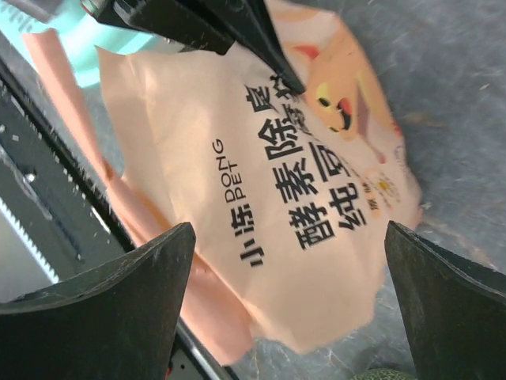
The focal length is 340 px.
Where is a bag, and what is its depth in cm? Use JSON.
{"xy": [258, 162], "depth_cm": 18.7}
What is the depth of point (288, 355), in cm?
42.6
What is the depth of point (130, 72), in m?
0.164
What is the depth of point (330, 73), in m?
0.273
